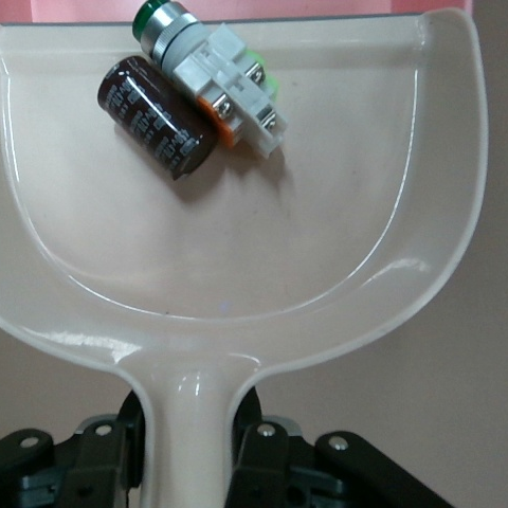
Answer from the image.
I'm curious how wide the dark cylinder is. Measure in cm.
approximately 3.0 centimetres
What's the biggest dimension of the dark cylinder? Measure in cm.
approximately 6.2 centimetres
What's the range from the camera to the dark cylinder? Measure in cm.
approximately 19.4 centimetres
